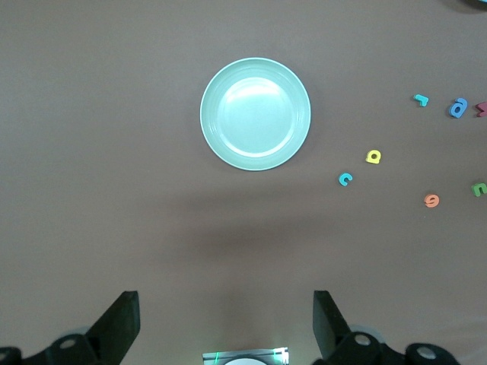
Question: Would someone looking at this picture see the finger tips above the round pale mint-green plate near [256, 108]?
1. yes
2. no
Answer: 2

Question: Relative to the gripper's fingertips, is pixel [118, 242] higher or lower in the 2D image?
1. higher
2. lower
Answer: 1

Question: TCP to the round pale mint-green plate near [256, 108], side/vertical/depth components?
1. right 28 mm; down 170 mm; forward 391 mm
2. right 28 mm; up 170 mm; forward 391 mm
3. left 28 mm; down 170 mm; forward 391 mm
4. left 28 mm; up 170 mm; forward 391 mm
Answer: 2

